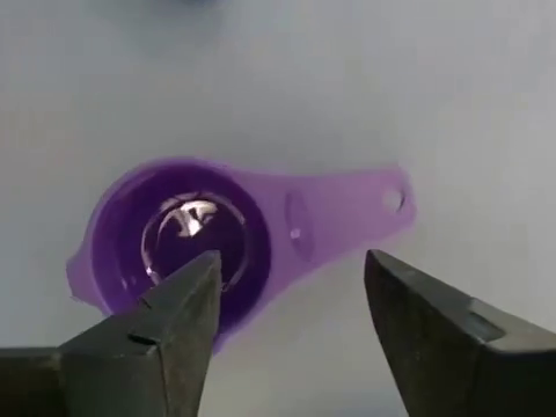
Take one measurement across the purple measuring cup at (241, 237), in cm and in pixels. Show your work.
Physical size ≈ 7.6 cm
Edges: (237, 329), (244, 171)
Size in pixels = sqrt((244 - 237)^2 + (329 - 171)^2) = 158 px
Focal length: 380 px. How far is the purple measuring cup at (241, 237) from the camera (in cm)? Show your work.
Depth = focal length * physical size / size in pixels = 380 * 7.6 / 158 = 18.3 cm
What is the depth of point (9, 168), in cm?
19.5
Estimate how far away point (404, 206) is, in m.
0.187
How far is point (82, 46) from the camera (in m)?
0.200
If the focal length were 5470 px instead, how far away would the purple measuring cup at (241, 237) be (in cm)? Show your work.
Depth = focal length * physical size / size in pixels = 5470 * 7.6 / 158 = 263.1 cm
